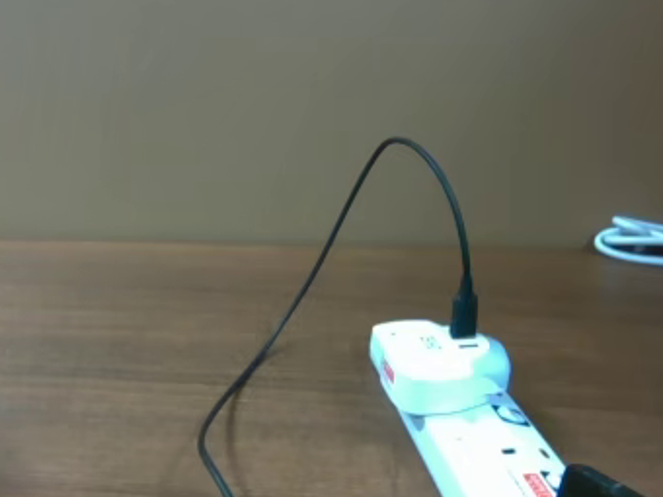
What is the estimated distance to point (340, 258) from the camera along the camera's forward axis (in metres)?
0.618

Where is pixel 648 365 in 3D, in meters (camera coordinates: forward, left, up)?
(0.479, -0.223, -0.084)

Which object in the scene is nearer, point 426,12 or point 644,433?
point 644,433

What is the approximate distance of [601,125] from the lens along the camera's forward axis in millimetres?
619

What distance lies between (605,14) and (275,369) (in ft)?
1.366

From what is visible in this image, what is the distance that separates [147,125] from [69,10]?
0.397 feet

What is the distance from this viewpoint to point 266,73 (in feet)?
1.893

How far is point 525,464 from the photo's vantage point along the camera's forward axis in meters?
0.338

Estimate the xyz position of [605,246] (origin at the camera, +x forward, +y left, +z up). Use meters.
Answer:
(0.654, -0.263, 0.001)

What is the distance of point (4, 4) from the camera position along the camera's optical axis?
1.751 ft

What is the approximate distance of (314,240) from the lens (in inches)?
25.55

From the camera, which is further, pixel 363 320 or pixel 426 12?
pixel 426 12

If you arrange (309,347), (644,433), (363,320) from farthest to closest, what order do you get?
1. (363,320)
2. (309,347)
3. (644,433)

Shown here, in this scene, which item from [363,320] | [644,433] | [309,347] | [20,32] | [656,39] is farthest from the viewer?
[656,39]

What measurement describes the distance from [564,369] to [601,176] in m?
0.248

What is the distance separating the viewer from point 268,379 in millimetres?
433

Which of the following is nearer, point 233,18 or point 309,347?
point 309,347

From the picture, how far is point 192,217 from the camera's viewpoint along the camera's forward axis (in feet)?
2.067

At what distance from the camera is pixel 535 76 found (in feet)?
1.955

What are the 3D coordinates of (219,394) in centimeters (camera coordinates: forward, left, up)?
(41.3, 7.5, -9.7)

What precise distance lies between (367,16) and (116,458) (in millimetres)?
418

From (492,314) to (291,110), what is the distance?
255 mm

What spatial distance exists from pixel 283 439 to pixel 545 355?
0.704 ft
